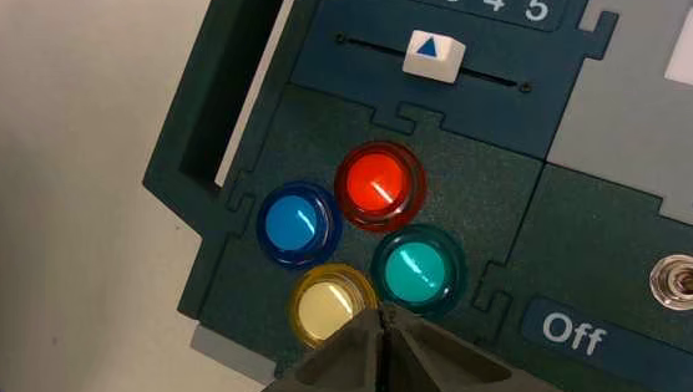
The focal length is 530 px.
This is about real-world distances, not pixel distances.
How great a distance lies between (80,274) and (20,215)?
66mm

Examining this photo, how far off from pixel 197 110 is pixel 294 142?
46 millimetres

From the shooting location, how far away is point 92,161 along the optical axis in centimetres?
33.8

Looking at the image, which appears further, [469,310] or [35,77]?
[35,77]

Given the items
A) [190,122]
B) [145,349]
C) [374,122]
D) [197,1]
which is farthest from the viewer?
[197,1]

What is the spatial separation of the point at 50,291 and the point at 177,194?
180 mm

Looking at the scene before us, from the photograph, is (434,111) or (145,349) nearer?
(434,111)

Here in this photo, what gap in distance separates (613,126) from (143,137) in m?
0.263

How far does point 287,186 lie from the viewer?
0.651 ft

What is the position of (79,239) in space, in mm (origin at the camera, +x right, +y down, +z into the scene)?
(-169, 28, 332)

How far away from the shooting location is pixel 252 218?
20.4cm

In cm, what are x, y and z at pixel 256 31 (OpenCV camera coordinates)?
(-3.9, -7.0, 23.0)

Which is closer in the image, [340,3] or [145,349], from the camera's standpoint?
[340,3]

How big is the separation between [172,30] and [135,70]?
35 millimetres

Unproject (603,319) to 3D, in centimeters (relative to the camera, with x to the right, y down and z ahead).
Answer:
(8.1, 3.9, 16.4)

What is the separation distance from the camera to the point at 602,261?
16.7 cm

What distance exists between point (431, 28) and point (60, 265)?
0.274 meters

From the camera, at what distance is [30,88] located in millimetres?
365

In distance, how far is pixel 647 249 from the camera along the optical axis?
164 mm

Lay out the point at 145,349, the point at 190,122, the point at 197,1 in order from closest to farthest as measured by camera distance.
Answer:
1. the point at 190,122
2. the point at 145,349
3. the point at 197,1

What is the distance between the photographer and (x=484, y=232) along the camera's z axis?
179mm

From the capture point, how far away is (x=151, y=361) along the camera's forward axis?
0.991 feet

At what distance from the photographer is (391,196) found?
18.3cm
